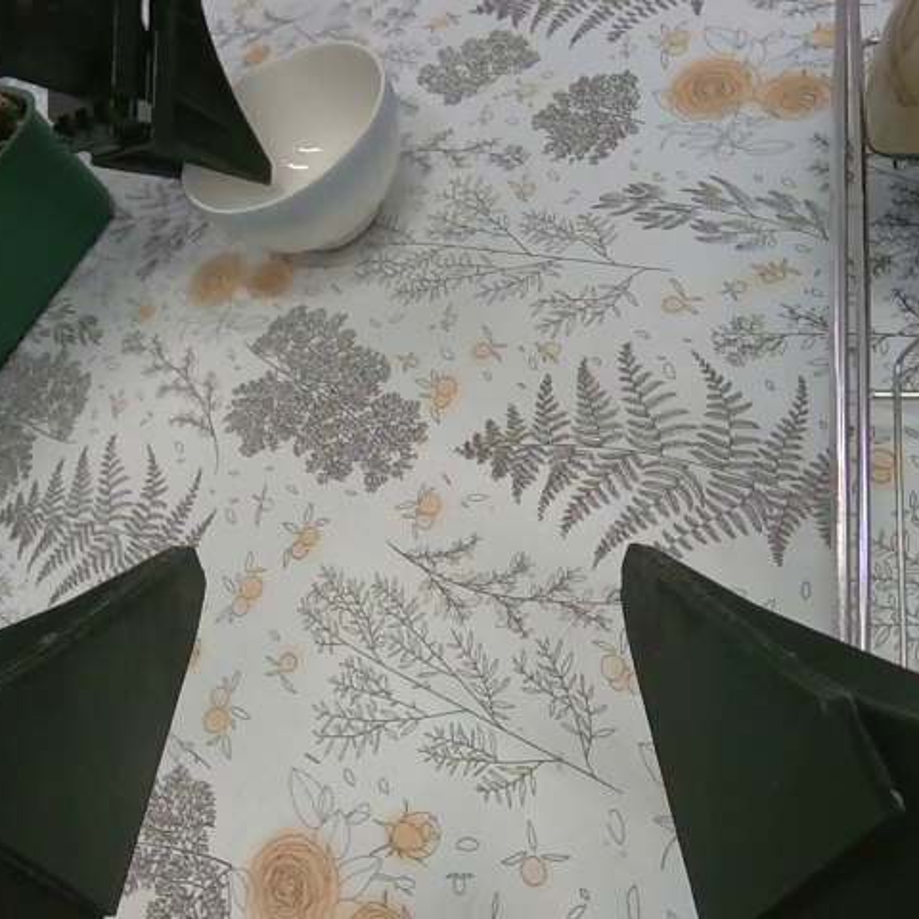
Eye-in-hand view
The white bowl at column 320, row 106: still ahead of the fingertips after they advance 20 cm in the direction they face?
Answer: yes
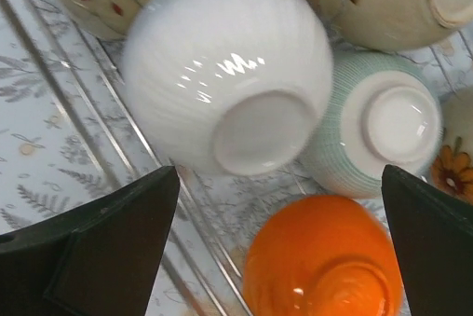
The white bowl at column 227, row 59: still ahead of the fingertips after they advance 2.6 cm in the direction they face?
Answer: yes
